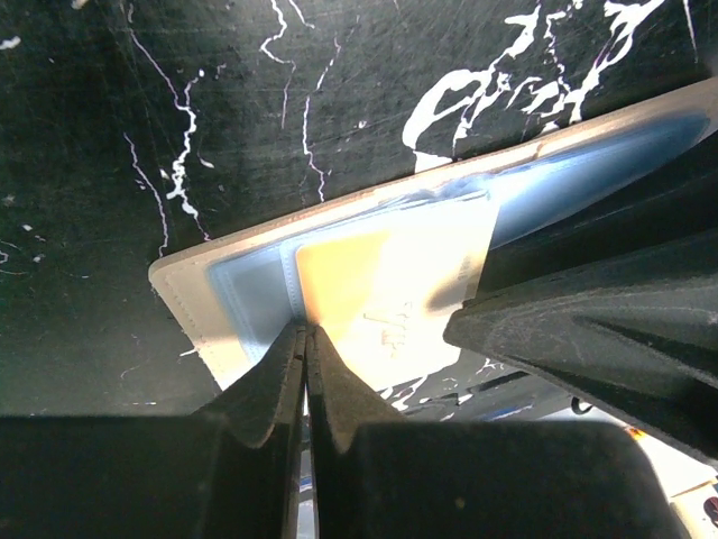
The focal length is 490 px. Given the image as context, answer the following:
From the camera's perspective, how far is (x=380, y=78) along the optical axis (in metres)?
0.095

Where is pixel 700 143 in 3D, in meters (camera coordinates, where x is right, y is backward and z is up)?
(0.092, -0.139, 0.034)

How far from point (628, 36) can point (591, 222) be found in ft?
0.157

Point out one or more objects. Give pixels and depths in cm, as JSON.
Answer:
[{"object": "orange card", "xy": [371, 270], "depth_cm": 13.7}, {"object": "card holder", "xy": [181, 281], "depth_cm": 11.6}, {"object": "light blue card", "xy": [573, 168], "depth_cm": 13.8}]

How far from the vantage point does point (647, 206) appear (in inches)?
5.32

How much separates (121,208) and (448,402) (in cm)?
26.3

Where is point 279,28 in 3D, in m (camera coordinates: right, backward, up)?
(-0.013, -0.079, 0.040)

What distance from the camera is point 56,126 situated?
0.076 meters

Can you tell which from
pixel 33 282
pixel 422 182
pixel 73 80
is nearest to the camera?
pixel 73 80

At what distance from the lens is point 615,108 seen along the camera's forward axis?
0.133m

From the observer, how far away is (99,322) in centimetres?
11.9

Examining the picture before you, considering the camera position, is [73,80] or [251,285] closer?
[73,80]

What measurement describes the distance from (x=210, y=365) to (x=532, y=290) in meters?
0.099

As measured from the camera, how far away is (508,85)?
111mm

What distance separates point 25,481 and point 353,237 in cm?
10.1

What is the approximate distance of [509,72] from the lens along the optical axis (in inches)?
4.25

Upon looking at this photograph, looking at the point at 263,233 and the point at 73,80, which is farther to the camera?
the point at 263,233

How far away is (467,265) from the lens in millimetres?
151
